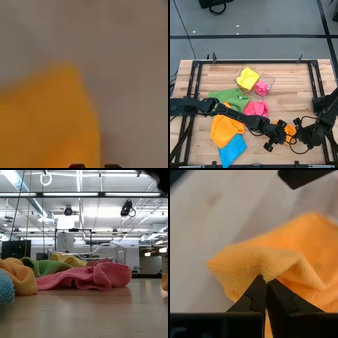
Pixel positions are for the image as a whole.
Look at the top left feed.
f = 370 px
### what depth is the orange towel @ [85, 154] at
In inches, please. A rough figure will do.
around 8 inches

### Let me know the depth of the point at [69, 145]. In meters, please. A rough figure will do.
around 0.20 meters

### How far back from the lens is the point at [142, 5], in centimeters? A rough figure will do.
around 25 centimeters

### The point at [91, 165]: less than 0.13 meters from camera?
no

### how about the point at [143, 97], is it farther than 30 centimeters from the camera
no

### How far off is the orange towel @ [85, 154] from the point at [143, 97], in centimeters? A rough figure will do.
around 5 centimeters

